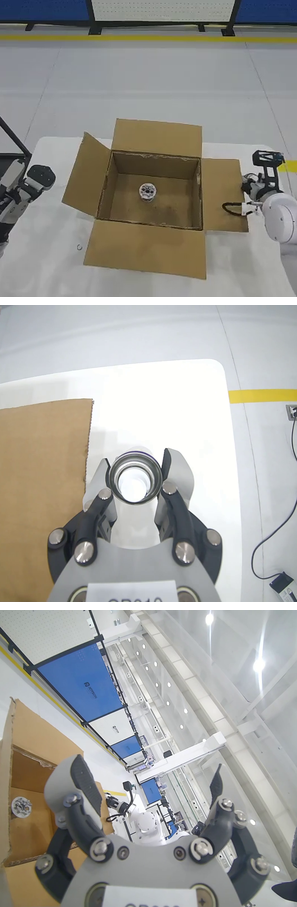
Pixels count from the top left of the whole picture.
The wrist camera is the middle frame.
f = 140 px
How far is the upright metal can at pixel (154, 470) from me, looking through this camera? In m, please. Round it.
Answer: 0.10 m
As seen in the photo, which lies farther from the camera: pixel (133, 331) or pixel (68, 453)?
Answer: Pixel (133, 331)
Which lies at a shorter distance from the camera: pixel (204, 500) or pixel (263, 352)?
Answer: Pixel (204, 500)
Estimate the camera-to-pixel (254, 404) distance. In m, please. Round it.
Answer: 0.87 m
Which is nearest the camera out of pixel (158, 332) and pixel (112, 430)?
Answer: Pixel (112, 430)
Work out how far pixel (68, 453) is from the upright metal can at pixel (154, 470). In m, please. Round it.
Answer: 0.24 m
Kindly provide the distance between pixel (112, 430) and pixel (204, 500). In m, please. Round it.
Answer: 0.22 m
